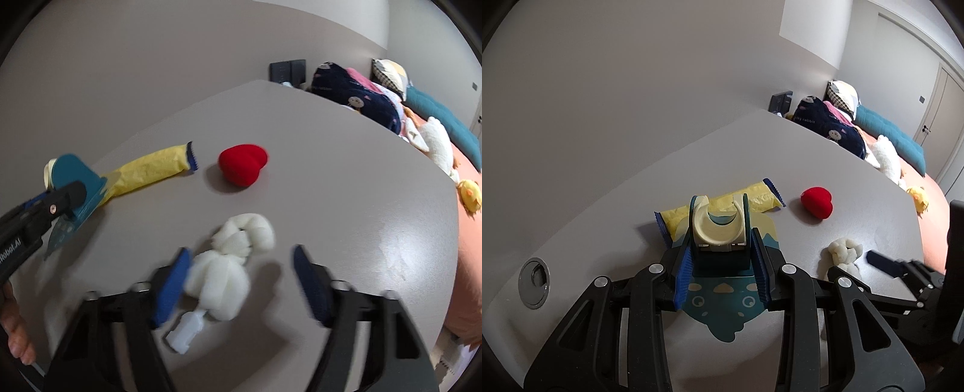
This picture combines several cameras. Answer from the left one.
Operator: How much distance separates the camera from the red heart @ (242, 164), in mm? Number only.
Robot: 160
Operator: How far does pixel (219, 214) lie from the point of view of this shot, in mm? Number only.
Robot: 157
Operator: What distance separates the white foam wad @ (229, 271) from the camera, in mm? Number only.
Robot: 103
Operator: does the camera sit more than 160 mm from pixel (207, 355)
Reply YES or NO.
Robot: NO
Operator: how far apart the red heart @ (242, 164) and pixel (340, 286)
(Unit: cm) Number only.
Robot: 12.3
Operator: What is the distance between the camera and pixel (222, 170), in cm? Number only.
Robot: 17.2
